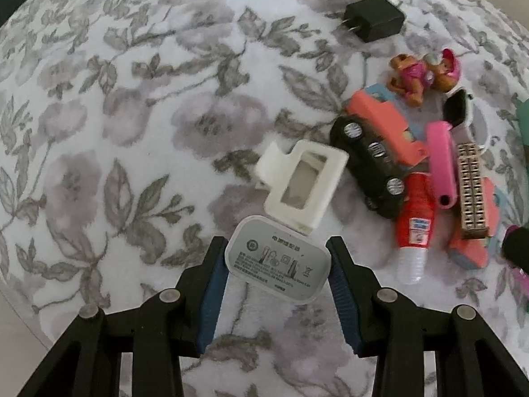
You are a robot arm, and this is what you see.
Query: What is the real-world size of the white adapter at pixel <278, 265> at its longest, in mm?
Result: roughly 42 millimeters
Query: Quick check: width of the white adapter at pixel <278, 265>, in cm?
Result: roughly 2.6 centimeters
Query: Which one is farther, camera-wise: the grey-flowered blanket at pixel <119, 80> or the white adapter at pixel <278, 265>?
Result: the grey-flowered blanket
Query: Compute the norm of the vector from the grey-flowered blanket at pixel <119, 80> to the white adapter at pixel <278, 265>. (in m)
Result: roughly 0.218 meters
